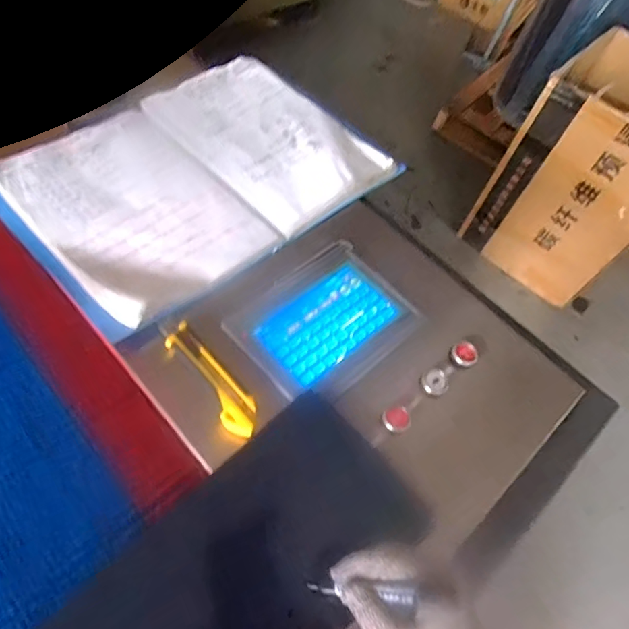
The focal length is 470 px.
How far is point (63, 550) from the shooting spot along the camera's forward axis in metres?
0.38

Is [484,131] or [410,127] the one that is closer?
[484,131]

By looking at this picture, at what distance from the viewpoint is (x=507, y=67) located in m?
1.92

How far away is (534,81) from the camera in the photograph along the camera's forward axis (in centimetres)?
191.3

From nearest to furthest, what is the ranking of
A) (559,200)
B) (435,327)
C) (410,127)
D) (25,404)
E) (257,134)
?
(25,404)
(435,327)
(257,134)
(559,200)
(410,127)

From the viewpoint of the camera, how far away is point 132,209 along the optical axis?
0.58 metres

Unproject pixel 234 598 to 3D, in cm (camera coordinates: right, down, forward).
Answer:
(-6.7, 23.5, 38.1)

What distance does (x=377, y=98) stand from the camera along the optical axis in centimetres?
261.9

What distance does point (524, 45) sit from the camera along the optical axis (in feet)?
6.10

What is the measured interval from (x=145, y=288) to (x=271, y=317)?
14.1 centimetres

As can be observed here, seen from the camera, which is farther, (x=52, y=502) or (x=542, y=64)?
(x=542, y=64)

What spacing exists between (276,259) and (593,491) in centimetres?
144.9

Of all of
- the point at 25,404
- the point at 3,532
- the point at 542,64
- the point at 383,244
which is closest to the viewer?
the point at 3,532

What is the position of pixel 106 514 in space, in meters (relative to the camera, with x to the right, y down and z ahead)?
(-0.182, 0.174, 0.398)

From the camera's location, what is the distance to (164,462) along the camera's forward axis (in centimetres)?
42.8

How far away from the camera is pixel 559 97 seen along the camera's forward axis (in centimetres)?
128.0

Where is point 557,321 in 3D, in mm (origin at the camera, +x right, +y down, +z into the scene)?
(802, 24, 1611)

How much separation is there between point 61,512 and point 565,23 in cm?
210.6

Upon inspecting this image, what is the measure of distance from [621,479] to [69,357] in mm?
1661

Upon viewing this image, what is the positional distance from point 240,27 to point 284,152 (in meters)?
2.29

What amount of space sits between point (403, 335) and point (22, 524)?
0.41 m

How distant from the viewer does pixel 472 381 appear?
0.53 metres

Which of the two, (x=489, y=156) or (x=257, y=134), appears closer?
(x=257, y=134)
